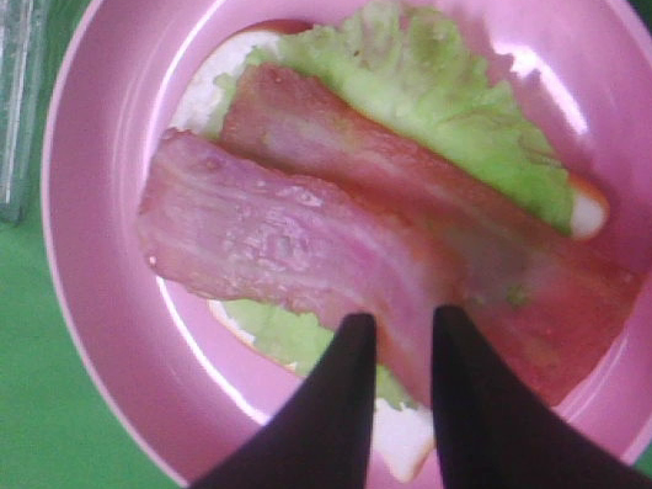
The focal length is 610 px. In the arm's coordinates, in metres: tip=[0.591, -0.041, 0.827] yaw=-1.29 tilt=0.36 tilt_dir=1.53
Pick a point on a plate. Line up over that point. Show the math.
Plate: at (190, 391)
Where the gripper would land: (452, 266)
Gap right in the image ≈ -0.099 m
Gap up in the image ≈ -0.066 m
Image right, in the arm's axes = (cos(yaw), sin(yaw)) = (cos(-1.29), sin(-1.29)) = (0.277, -0.961)
Image up, in the arm's axes = (-sin(yaw), cos(yaw)) = (0.961, 0.277)
Move = gap right × image right + gap up × image up = -0.099 × (0.277, -0.961) + (-0.066) × (0.961, 0.277) = (-0.091, 0.077) m
Target = tip + move = (0.591, -0.041) + (-0.091, 0.077) = (0.500, 0.036) m
Distance to move = √((-0.091)² + 0.077²) = 0.119 m
Lined up to begin with (within 0.02 m)? 0.119 ≥ 0.02, so no
